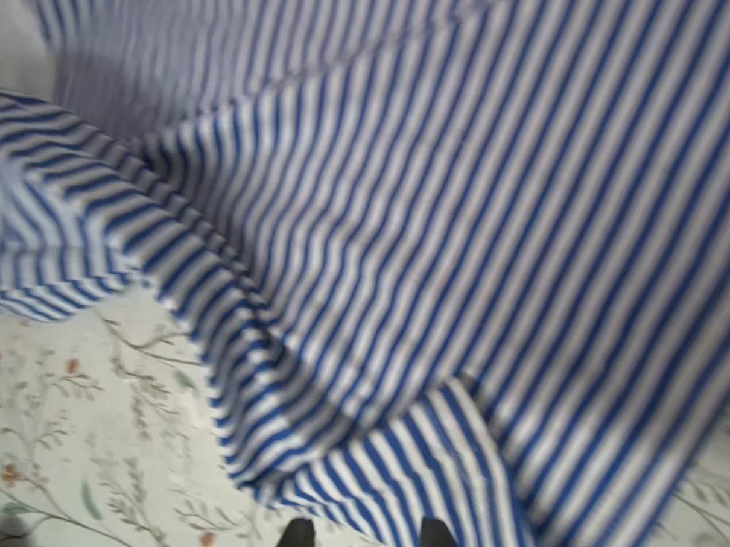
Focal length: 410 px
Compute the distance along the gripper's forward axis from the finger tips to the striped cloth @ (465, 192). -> 4.4 in
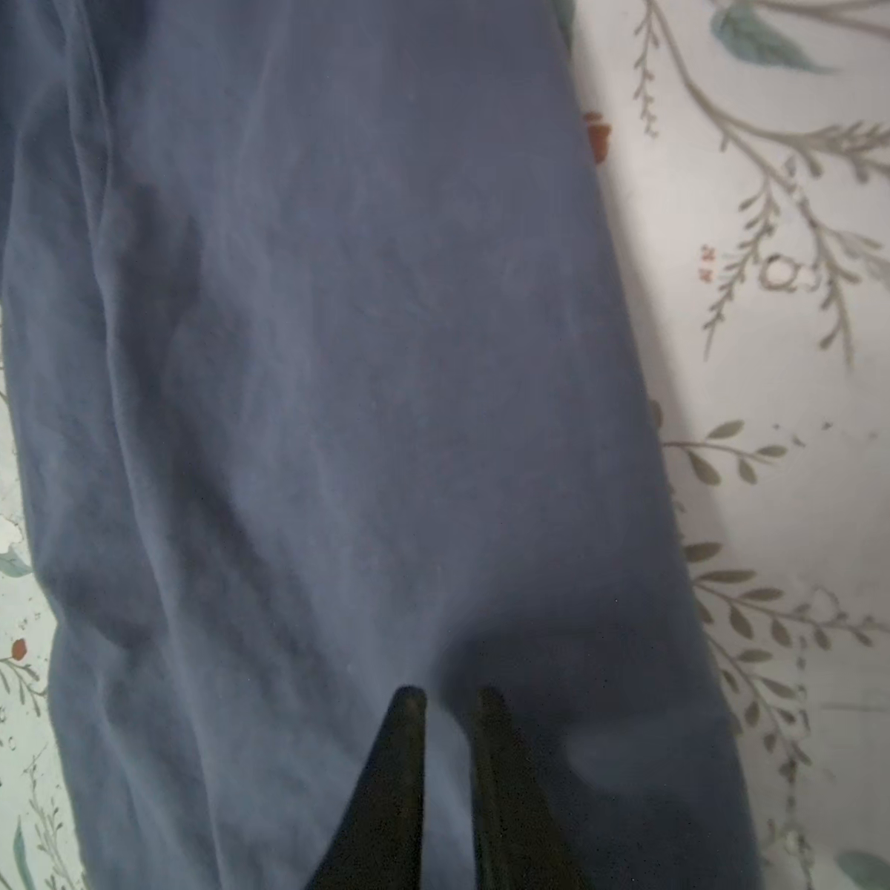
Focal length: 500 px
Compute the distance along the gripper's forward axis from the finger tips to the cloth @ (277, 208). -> 2.5 in
